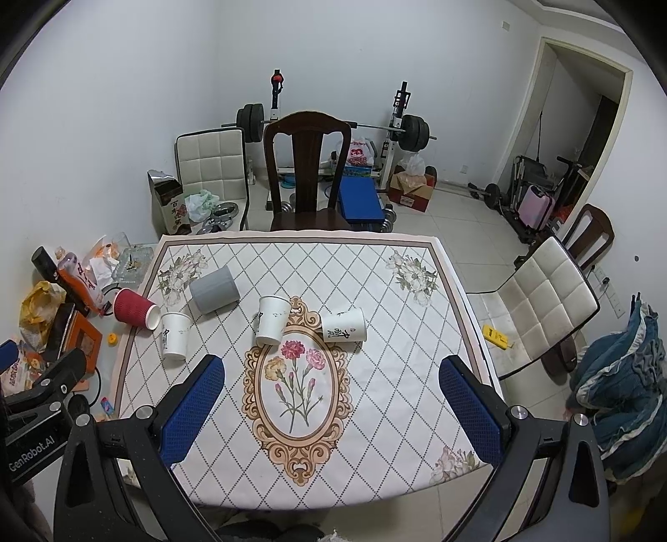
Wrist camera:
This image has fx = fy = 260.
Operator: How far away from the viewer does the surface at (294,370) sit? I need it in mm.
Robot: about 489 millimetres
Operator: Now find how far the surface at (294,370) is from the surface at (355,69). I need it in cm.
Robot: about 212.8 centimetres
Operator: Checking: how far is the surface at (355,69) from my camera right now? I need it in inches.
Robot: about 59.1 inches
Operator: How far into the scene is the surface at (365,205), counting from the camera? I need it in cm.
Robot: about 171.7 centimetres
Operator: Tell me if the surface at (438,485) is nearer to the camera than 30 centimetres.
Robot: no
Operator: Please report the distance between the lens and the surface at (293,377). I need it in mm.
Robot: about 480 millimetres
